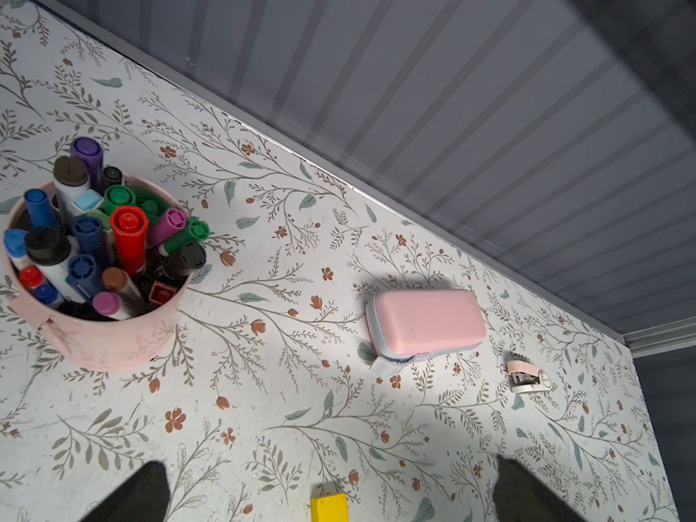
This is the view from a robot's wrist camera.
To have my jaws aim straight at the long yellow block seen at (330,514), which way in my camera view: up or down? Answer: Down
How big is the sideways gap from the hand to the pink bucket seen at (99,344), and which way? Answer: Left: 13 centimeters
How far forward until the jaws are level with the pink bucket seen at (99,344)? Answer: 10 centimeters
Is the long yellow block seen at (330,514) still farther away than 7.6 centimeters along the line the tool tip is pointing? Answer: Yes
